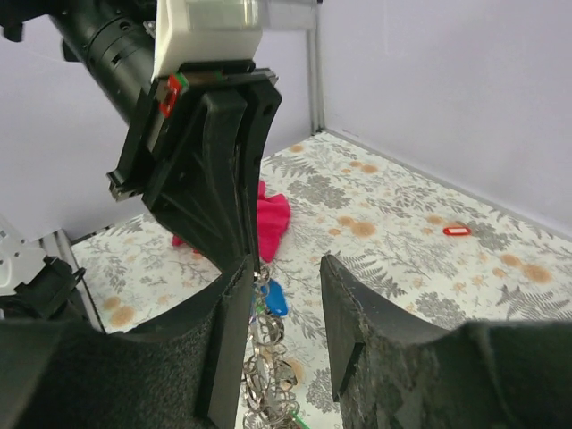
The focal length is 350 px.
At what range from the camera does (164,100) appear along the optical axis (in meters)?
0.156

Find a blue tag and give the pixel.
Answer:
(275, 299)

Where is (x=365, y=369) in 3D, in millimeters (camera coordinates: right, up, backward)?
(14, -27, -63)

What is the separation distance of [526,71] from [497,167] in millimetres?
183

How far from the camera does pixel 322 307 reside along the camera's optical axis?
0.545 meters

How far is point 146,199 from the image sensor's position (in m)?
0.217

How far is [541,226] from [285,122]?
0.664m

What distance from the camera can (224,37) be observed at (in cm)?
15.2

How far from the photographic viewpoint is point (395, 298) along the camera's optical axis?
1.789ft

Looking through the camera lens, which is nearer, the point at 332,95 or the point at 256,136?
the point at 256,136

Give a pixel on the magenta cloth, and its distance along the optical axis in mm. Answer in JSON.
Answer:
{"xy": [273, 219], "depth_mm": 676}

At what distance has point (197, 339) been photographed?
0.062 meters

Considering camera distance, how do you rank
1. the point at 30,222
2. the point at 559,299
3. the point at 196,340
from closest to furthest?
1. the point at 196,340
2. the point at 559,299
3. the point at 30,222

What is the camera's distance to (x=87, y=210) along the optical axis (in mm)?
776

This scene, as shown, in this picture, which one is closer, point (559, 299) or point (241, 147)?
point (241, 147)

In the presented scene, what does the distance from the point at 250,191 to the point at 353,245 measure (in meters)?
0.463

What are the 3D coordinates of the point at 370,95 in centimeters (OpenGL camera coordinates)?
(20.0, 30.4, -85.9)

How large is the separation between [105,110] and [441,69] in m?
0.675

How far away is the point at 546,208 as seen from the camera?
644 millimetres
